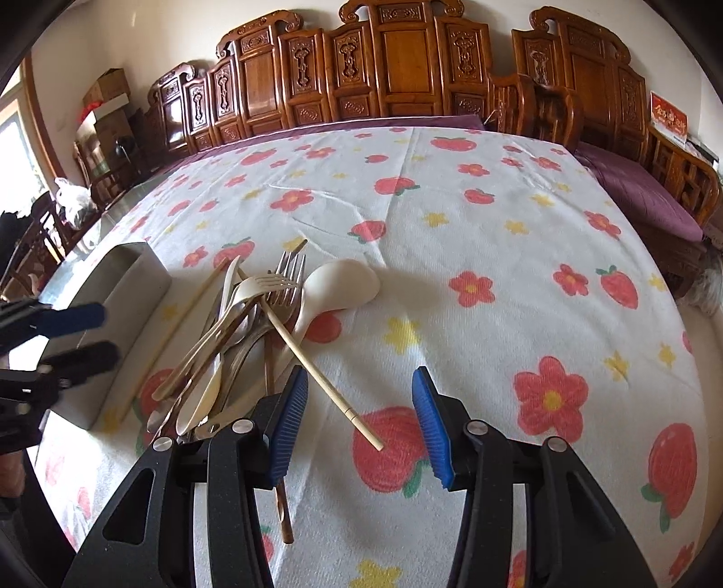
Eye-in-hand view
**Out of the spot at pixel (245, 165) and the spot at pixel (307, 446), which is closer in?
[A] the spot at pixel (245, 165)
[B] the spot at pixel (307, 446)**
B

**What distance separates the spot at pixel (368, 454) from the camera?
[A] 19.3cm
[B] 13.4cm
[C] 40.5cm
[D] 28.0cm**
B

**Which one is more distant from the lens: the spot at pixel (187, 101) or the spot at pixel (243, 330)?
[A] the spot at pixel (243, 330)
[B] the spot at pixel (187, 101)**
B

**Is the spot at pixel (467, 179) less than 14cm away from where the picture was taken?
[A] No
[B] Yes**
A

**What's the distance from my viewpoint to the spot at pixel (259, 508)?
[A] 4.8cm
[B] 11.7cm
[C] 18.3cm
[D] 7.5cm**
B

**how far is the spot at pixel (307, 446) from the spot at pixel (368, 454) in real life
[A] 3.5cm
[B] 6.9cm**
A

